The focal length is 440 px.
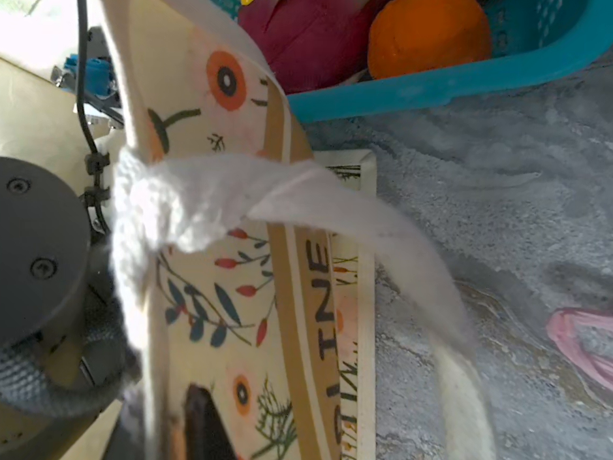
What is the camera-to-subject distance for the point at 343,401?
1.115 ft

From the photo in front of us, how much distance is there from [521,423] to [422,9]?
0.728ft

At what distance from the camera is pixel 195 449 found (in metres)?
0.079

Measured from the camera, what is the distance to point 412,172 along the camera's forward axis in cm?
33.7

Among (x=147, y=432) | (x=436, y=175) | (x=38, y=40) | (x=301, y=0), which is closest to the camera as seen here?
(x=147, y=432)

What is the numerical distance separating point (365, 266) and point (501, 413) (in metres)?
0.101

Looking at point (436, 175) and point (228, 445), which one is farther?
point (436, 175)

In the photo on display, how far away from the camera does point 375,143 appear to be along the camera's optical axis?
34.9 cm

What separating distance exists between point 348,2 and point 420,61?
5.7 centimetres

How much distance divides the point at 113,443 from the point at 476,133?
299 mm

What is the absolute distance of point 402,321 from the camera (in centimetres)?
33.0

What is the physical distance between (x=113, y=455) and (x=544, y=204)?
0.947 feet

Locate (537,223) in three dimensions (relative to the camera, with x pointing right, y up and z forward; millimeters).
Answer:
(124, 8, 307)

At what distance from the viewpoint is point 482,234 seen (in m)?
0.317

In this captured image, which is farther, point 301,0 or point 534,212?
point 534,212

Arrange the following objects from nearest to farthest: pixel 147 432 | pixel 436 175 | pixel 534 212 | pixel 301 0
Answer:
pixel 147 432 → pixel 301 0 → pixel 534 212 → pixel 436 175

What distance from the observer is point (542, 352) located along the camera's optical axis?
30.2 centimetres

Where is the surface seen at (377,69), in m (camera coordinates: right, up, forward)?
(0.042, 0.096, 0.295)

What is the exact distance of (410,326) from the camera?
0.328 meters

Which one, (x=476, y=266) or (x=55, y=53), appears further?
(x=476, y=266)

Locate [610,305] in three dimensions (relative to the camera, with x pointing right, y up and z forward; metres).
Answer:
(0.146, -0.032, 0.293)

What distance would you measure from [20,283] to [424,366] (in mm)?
275

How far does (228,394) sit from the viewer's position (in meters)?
0.121
